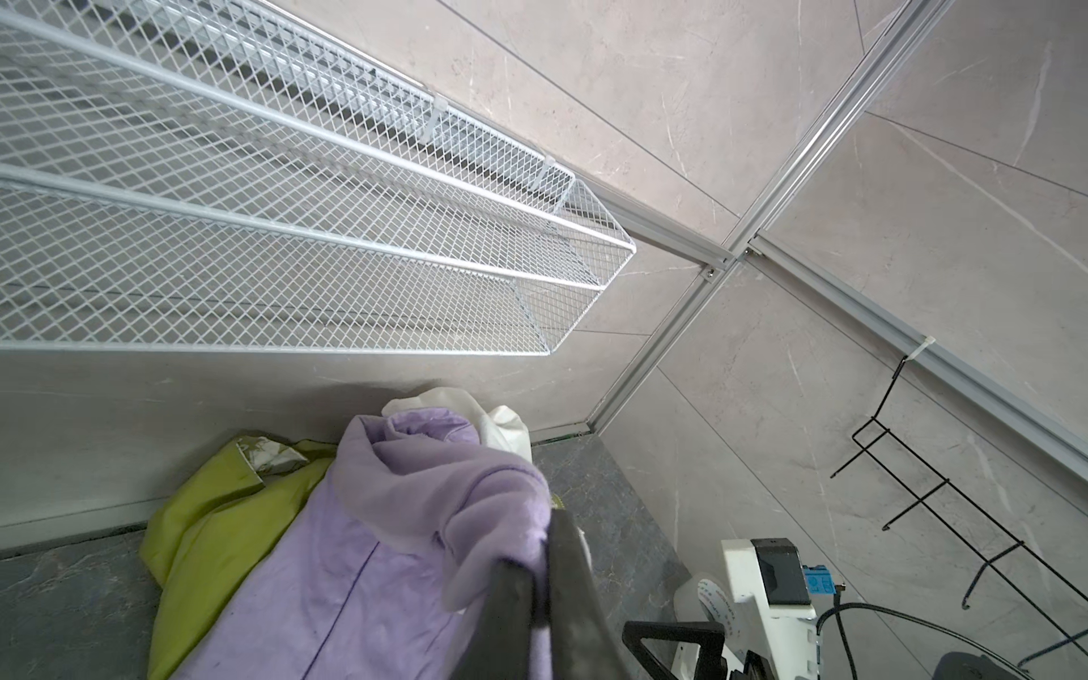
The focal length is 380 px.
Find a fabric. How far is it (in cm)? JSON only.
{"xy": [221, 522], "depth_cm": 31.7}
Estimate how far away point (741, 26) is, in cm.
39.2
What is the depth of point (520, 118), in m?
0.333
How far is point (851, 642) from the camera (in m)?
0.535
